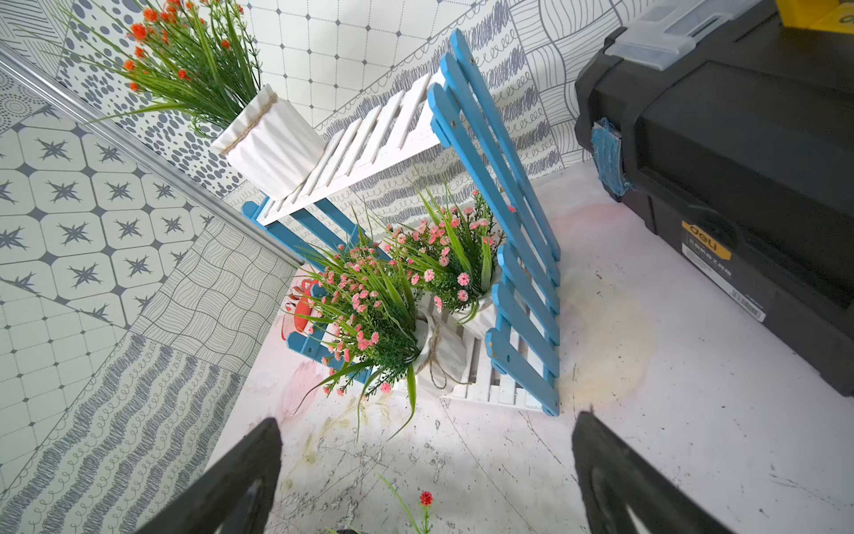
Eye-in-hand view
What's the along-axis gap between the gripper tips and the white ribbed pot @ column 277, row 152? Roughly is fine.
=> 26 cm.
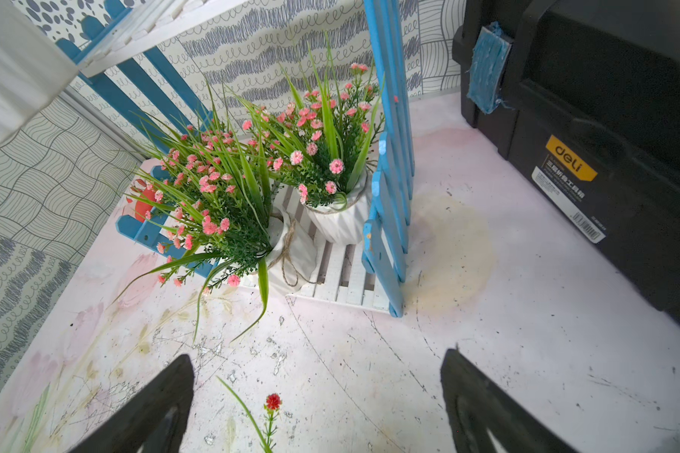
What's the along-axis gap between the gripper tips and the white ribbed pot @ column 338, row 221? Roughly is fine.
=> 20 cm.
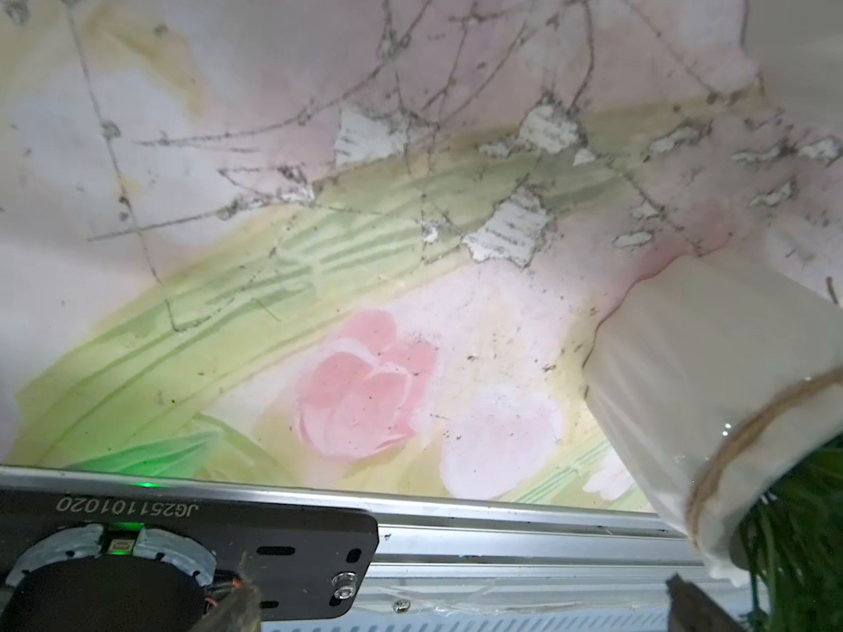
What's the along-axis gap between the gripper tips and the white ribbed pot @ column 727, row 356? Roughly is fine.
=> 6 cm.
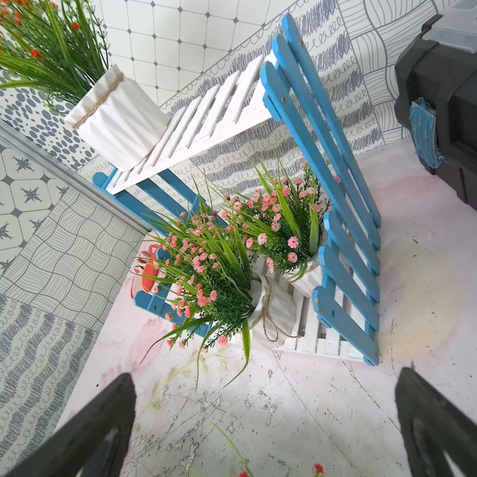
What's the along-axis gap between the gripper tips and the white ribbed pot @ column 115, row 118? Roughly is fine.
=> 25 cm.
